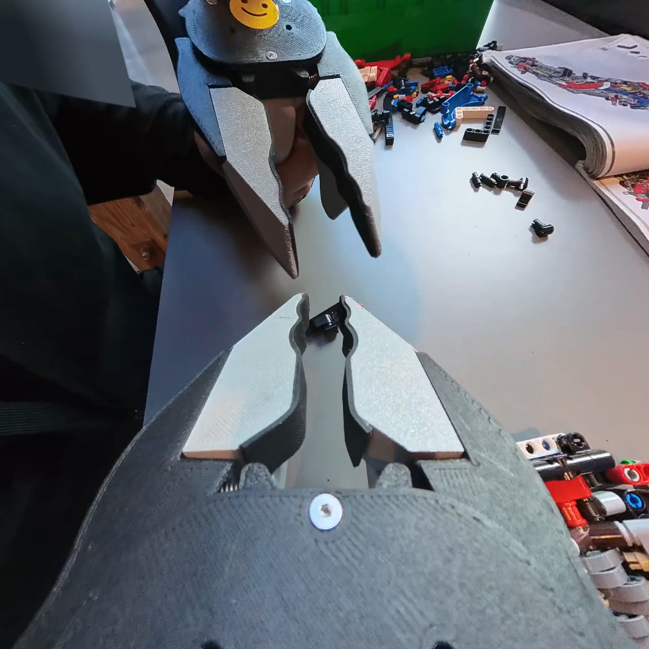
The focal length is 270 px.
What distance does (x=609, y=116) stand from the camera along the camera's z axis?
0.237 metres

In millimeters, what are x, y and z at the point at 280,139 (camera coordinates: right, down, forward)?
(-29, -121, 177)

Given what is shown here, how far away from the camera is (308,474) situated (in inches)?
5.82

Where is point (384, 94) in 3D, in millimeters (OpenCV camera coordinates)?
(74, -286, 338)

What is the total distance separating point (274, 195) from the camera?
5.21 inches

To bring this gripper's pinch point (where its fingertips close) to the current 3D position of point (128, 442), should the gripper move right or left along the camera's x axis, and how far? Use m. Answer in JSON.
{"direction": "left", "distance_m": 0.147}

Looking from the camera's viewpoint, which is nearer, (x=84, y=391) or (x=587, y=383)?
(x=587, y=383)

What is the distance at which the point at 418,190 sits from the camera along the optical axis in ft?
0.824

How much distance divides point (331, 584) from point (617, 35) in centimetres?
64.3

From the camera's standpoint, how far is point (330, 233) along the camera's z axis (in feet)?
0.769

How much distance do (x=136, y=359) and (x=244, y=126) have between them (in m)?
0.198

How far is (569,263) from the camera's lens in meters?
0.199

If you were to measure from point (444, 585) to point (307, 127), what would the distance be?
19.1 cm

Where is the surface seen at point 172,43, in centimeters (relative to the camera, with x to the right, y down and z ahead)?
(-41.9, -77.5, 75.2)

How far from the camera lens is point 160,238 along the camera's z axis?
3.185ft

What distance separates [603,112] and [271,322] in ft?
1.156

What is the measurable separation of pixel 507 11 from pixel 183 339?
0.691m

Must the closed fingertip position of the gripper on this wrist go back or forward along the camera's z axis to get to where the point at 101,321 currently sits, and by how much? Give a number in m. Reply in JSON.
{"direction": "forward", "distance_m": 0.050}

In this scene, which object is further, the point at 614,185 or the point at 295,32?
the point at 614,185

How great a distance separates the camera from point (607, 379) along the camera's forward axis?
15.8cm

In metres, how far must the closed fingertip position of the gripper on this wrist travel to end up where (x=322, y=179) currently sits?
0.087

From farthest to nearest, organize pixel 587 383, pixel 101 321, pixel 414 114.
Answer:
pixel 414 114 → pixel 101 321 → pixel 587 383

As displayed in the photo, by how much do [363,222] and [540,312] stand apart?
138 millimetres

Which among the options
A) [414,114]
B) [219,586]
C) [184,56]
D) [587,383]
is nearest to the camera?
[219,586]

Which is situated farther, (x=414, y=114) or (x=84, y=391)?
(x=414, y=114)

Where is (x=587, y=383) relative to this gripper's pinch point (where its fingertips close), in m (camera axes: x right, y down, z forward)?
(0.154, 0.048, 0.005)

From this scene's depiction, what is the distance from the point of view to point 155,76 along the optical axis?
6.796 ft
